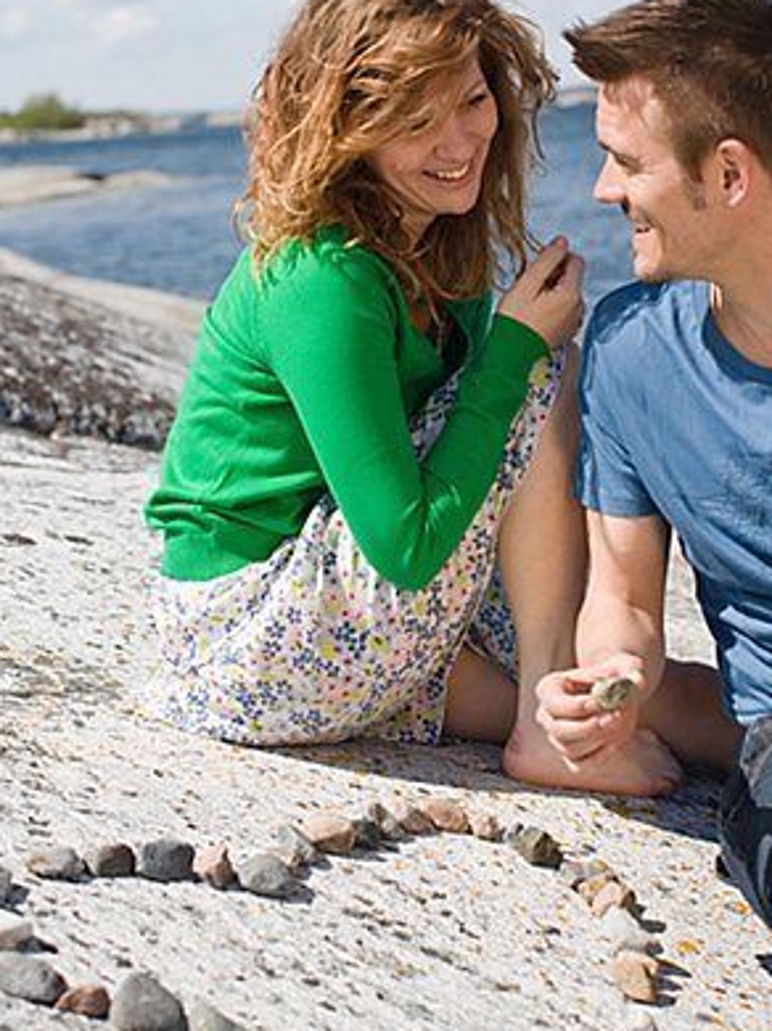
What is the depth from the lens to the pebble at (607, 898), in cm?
342.7
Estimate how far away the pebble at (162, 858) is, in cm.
322.7
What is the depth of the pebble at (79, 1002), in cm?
271.1
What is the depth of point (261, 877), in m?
3.244
